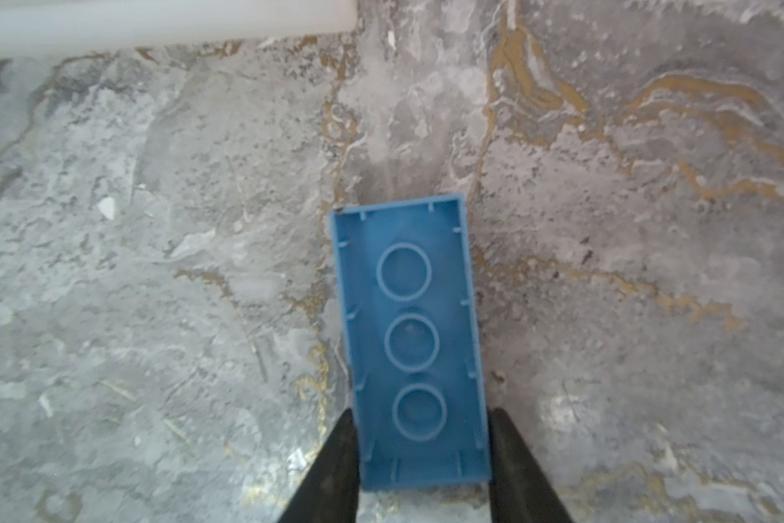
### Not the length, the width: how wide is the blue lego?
Approximately 3.2 cm.

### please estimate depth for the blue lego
Approximately 8.6 cm.

